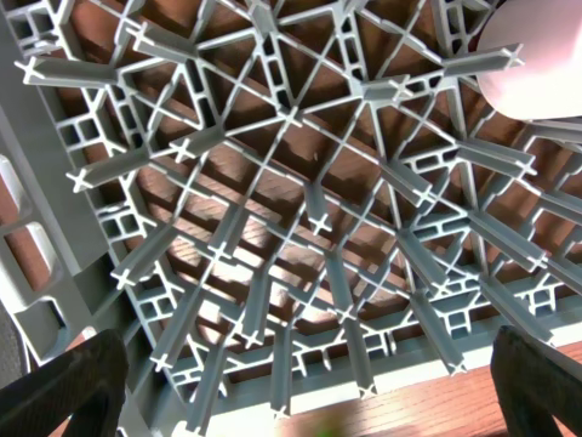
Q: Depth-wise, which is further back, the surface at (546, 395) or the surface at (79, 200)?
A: the surface at (79, 200)
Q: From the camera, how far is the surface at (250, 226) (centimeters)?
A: 29.5 centimetres
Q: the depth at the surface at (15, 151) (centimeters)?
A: 22.4 centimetres
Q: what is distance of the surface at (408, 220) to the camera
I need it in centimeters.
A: 28.0 centimetres
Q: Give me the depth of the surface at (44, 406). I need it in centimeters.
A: 6.5 centimetres
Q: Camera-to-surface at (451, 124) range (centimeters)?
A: 26.2 centimetres
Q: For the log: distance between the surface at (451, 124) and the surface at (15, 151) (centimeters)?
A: 26.6 centimetres
